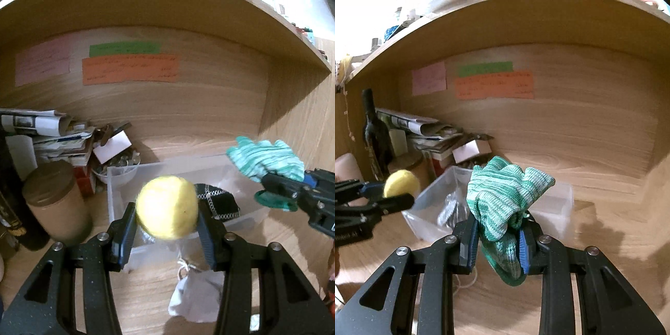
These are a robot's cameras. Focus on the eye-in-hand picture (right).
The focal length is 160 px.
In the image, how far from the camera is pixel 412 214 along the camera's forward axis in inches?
8.37

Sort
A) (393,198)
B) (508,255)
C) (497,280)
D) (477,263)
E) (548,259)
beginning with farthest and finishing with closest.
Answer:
1. (477,263)
2. (497,280)
3. (393,198)
4. (508,255)
5. (548,259)

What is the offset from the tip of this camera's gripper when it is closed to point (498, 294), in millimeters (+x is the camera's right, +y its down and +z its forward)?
(1, 136, 42)

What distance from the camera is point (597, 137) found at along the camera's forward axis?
313mm

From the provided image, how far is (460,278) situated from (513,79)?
1.301 feet

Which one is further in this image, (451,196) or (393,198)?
(451,196)

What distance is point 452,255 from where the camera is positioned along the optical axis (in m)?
0.065

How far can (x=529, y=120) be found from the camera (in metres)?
0.356

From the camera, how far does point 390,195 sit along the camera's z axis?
0.455ft

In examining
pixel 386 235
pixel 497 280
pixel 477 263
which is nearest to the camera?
pixel 497 280

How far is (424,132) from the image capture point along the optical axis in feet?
1.103

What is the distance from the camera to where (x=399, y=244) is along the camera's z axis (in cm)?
23.4

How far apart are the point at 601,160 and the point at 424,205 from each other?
1.297 ft

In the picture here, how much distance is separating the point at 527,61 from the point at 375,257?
0.510m

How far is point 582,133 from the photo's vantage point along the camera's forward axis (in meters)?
0.324

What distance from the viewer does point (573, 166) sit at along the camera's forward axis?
36.6 cm

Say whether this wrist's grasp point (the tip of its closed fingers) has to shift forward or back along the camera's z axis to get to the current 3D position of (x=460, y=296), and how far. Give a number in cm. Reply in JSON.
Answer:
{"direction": "forward", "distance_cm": 3.6}

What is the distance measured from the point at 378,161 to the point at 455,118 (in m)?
0.237

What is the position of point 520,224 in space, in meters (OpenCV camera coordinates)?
(0.011, 0.034, 0.092)

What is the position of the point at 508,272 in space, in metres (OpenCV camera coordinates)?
(0.004, 0.069, 0.088)

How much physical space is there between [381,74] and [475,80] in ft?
0.936

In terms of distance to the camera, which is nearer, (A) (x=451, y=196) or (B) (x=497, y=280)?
(B) (x=497, y=280)

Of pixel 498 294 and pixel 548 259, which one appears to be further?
pixel 498 294

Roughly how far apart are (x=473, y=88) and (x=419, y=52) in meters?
0.168

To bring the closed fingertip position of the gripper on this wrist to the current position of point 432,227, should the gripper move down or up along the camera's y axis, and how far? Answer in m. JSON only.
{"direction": "down", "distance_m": 0.044}

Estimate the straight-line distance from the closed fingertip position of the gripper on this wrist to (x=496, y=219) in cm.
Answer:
4.2

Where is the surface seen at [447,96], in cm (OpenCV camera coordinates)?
(-15.1, -19.8, 39.3)
